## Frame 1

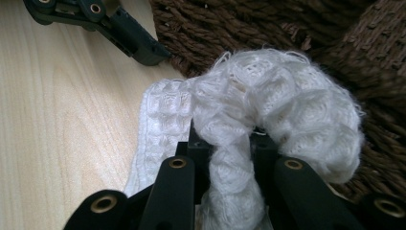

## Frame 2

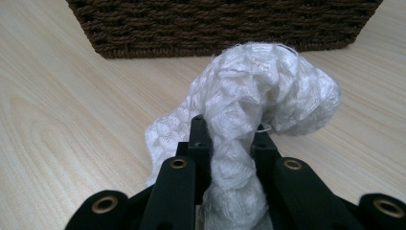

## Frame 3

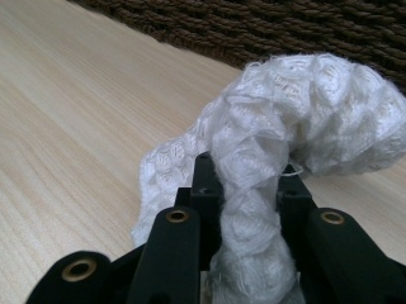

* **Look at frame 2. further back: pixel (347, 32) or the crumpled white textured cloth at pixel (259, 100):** pixel (347, 32)
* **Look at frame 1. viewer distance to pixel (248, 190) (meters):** 0.073
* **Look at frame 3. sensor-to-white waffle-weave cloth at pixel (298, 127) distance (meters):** 0.082
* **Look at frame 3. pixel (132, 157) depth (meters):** 0.163
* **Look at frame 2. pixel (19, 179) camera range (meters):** 0.144
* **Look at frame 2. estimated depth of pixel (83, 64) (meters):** 0.203
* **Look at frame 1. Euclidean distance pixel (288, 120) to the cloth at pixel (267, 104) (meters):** 0.010
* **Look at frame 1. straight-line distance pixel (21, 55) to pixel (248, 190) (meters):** 0.182
